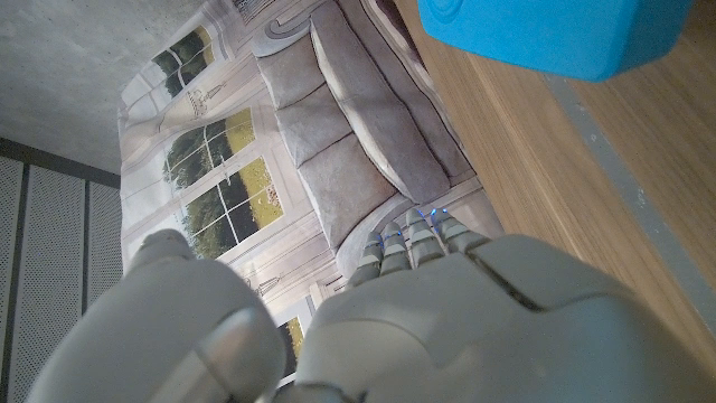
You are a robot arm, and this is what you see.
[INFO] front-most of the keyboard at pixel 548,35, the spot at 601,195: The keyboard at pixel 548,35.
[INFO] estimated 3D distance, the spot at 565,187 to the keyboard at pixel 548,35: 19cm.
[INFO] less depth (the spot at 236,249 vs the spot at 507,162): The spot at 507,162.
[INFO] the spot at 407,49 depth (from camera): 60cm.
